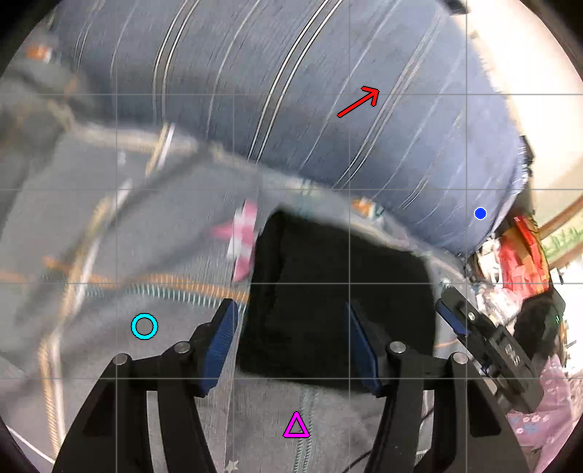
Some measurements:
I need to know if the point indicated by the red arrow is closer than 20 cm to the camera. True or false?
false

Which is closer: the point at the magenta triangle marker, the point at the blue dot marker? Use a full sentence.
Of the point at the magenta triangle marker and the point at the blue dot marker, the one in front from the camera's view is the point at the magenta triangle marker.

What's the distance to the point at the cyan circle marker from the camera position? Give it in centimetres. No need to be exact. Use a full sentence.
The scene depth at the point at the cyan circle marker is 14 cm.

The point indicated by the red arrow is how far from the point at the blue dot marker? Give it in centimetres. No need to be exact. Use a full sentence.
The distance from the point at the blue dot marker to the point indicated by the red arrow is 48 cm.

